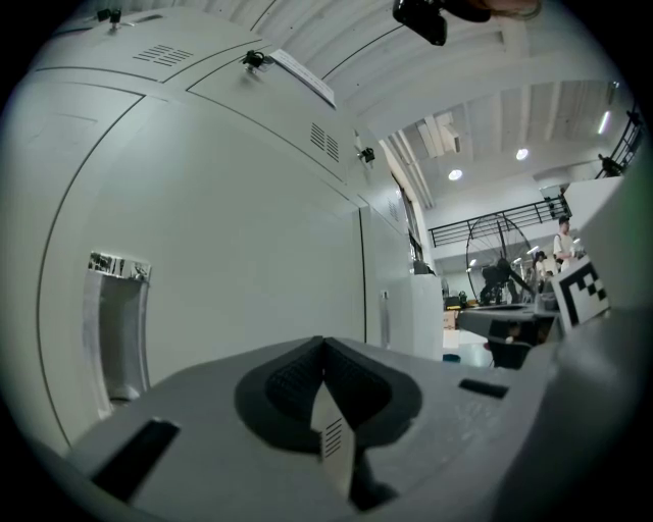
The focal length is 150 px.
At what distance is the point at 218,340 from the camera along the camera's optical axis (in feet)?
0.27

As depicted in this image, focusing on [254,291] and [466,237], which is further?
[466,237]

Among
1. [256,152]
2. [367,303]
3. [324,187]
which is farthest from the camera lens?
[367,303]

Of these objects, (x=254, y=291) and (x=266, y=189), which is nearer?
(x=254, y=291)

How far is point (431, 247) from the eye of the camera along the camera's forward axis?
16.027ft

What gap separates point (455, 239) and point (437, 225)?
0.81 meters

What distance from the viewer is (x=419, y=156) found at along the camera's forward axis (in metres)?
3.52

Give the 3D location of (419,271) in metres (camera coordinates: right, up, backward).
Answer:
(1.247, -0.133, -1.823)

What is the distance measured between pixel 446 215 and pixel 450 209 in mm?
267

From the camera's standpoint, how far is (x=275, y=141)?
144 mm

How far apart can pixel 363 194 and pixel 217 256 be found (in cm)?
27.6

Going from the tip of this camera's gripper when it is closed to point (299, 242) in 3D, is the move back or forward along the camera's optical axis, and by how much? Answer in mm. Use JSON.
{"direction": "forward", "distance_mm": 37}

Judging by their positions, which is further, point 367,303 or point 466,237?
point 466,237

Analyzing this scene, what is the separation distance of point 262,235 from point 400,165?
4.83 meters

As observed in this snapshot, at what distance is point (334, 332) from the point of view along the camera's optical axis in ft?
0.53

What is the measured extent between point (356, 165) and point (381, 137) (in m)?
1.38

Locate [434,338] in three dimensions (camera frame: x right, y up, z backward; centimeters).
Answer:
(33.8, -24.0, -38.6)

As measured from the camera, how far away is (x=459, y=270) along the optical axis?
4166 mm

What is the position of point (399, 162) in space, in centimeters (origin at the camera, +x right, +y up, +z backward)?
(204.4, 271.3, -352.8)

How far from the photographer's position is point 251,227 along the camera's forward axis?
0.11 metres

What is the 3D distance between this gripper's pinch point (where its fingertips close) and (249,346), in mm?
64

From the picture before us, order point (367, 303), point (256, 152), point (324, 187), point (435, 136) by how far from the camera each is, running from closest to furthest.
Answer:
point (256, 152), point (324, 187), point (367, 303), point (435, 136)

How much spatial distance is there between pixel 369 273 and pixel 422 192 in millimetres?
5883

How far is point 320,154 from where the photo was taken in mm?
207

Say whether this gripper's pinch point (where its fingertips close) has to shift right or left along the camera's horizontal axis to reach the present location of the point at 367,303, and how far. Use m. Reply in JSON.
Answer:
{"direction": "right", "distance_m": 0.056}

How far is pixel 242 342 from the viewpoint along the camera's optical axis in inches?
3.65

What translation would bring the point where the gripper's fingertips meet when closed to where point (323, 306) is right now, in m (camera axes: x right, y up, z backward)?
(-0.009, 0.007, -0.046)
